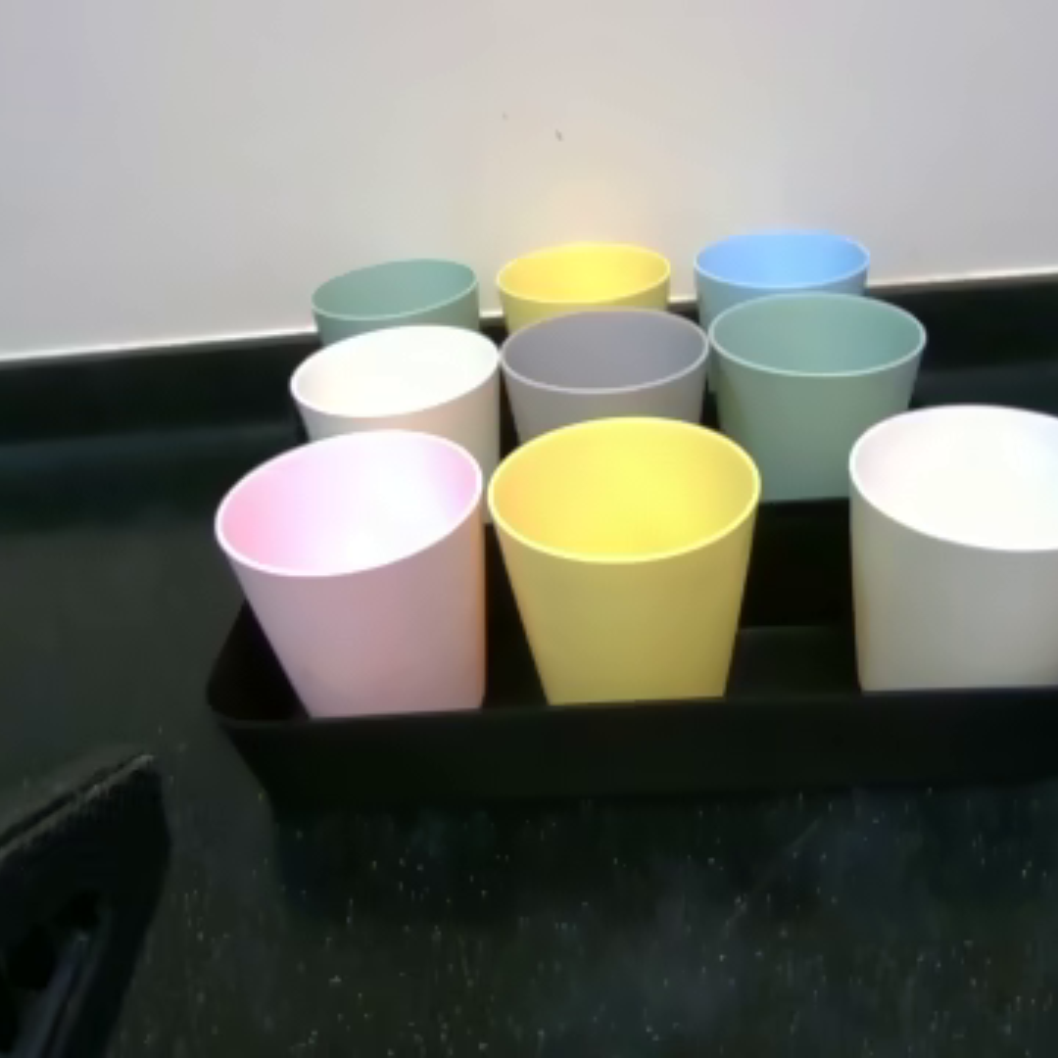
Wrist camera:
From the pink cup at (348, 524), the spot where the white cup at (994, 509) is lies, in the camera's frame, 19.3 centimetres to the right, 0.4 centimetres up and 1.8 centimetres back.
In this picture, the yellow cup at (624, 495) is positioned, with respect to the white cup at (994, 509), to the left.
The position of the black tray at (794, 733), relative to the yellow cup at (624, 495) in the camera's left/right, up/down and forward/back directions, is 4.7 centimetres to the right, 6.9 centimetres down and 2.6 centimetres back.
